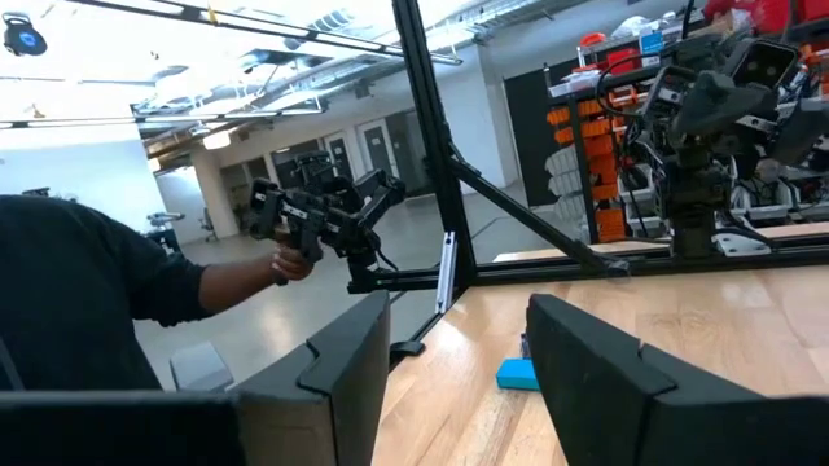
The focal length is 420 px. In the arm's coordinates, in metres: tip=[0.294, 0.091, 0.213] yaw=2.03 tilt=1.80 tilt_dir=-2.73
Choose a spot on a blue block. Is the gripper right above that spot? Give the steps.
Blue block: pixel (516, 374)
Spot straight below the gripper: below the picture
Gap right in the picture ≈ 0.053 m
Gap up in the picture ≈ 0.303 m
Picture right, in the arm's axes = (cos(yaw), sin(yaw)) = (cos(2.03), sin(2.03)) = (-0.443, 0.896)
Picture up, in the arm's axes = (-sin(yaw), cos(yaw)) = (-0.896, -0.443)
Move = gap right × picture right + gap up × picture up = 0.053 × (-0.443, 0.896) + 0.303 × (-0.896, -0.443) = (-0.295, -0.087) m
Target = tip + move = (0.294, 0.091) + (-0.295, -0.087) = (-0.001, 0.004) m
Distance to move = √((-0.295)² + (-0.087)²) = 0.308 m
Lined up (within 0.02 m)? 0.308 ≥ 0.02, so no
